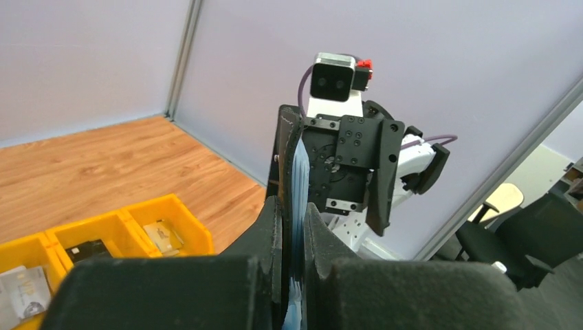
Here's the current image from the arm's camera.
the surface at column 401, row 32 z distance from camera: 754 mm
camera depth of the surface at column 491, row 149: 763 mm
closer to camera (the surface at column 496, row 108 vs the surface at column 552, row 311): The surface at column 496, row 108
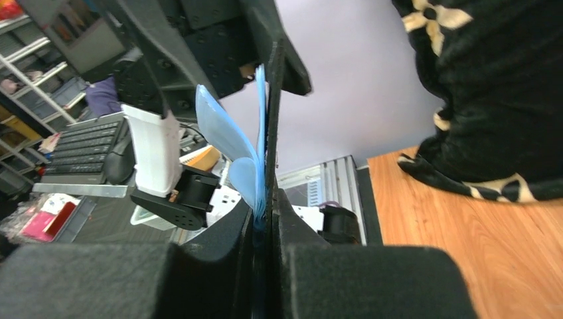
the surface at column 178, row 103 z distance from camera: 193 mm
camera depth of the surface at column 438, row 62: 489 mm
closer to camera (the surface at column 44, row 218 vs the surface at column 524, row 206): The surface at column 524, row 206
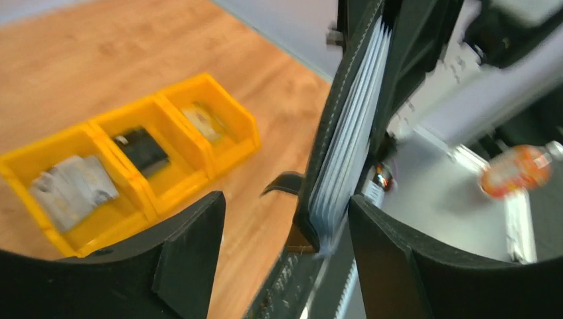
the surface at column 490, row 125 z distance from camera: 795 mm
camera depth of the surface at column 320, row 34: 851 mm
